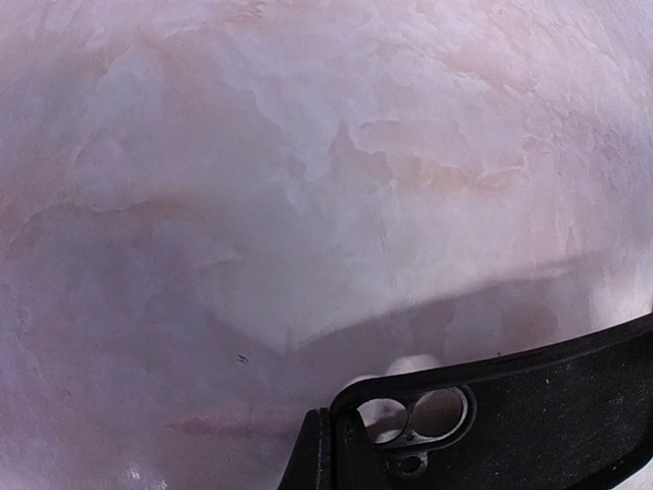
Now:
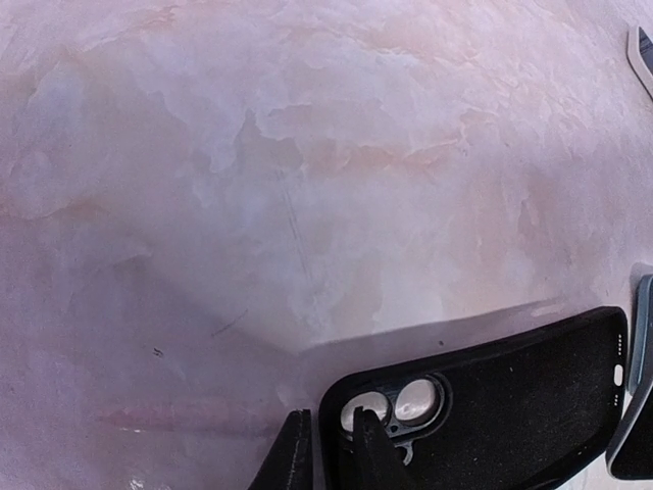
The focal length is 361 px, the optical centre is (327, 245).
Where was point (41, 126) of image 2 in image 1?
[114, 111]
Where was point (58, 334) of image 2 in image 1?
[129, 337]
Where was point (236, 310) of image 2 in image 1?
[325, 319]
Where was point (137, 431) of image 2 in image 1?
[211, 438]
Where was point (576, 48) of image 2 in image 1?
[616, 81]
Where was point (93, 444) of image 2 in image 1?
[160, 451]
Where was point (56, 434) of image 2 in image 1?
[117, 441]
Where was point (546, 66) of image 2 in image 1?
[591, 99]
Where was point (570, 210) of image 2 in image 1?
[607, 237]
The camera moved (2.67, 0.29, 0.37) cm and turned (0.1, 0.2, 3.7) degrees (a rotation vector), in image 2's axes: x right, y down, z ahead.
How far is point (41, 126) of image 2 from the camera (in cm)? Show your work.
In image 1: (114, 111)
Lens distortion: too large to triangulate
Depth ≈ 9.0 cm
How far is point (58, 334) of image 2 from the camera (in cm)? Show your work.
In image 1: (129, 337)
Lens distortion: too large to triangulate
Depth ≈ 8.6 cm
